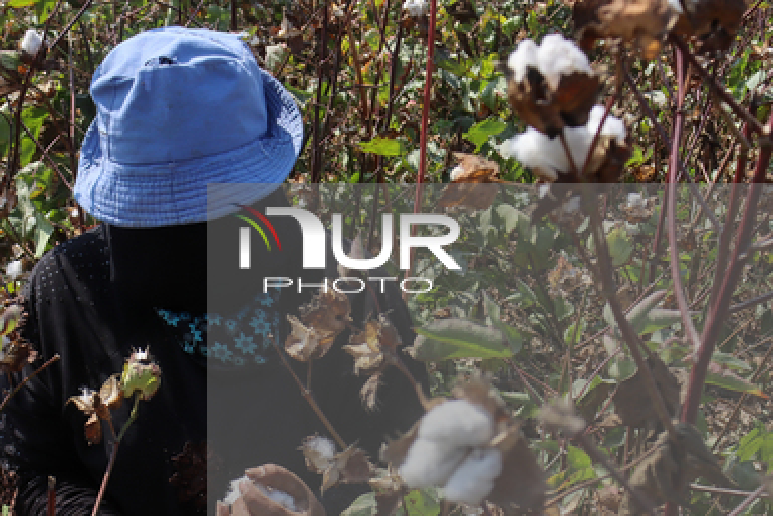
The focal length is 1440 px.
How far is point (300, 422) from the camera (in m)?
2.055
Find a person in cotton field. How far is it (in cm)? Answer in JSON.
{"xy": [203, 378], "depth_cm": 203.7}
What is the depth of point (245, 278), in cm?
198.2
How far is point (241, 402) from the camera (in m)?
2.042
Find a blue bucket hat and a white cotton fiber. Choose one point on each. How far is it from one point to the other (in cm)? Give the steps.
Blue bucket hat: pixel (183, 131), depth ≈ 188.2 cm
White cotton fiber: pixel (555, 149), depth ≈ 109.1 cm
Gap across the image ≈ 33.6 cm
Depth gap = 188.2 - 109.1 = 79.1 cm
Total distance = √(gap across the image² + depth gap²) = √(33.6² + 79.1²) = 85.9 cm
